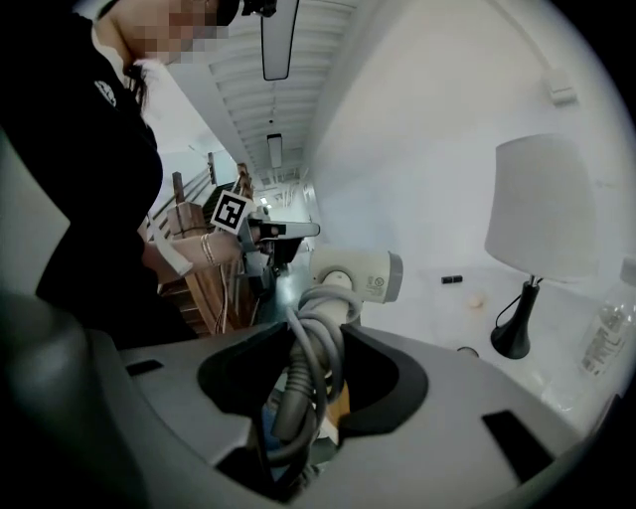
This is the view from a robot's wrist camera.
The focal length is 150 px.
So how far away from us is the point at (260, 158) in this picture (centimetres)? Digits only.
328.2
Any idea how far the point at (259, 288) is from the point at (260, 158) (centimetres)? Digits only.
313.9
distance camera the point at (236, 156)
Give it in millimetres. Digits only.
2542
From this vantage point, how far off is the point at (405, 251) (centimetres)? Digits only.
95.0
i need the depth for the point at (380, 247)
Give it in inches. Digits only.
50.4
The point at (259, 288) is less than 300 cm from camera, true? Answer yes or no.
yes
